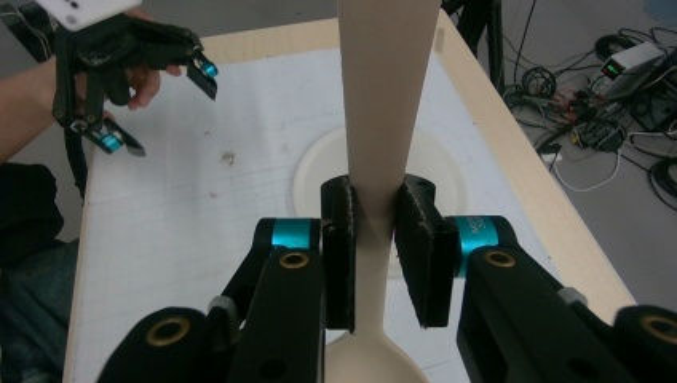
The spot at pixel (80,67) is 14.9 cm above the table.
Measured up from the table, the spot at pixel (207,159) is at 0.0 cm.
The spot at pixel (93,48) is 16.2 cm above the table.
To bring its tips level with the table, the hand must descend 26.8 cm.
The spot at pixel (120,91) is 12.6 cm above the table.
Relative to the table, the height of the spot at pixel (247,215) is 0.0 cm.
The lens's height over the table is 36.9 cm.
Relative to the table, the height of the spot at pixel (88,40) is 16.8 cm.
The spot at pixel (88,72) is 14.7 cm above the table.
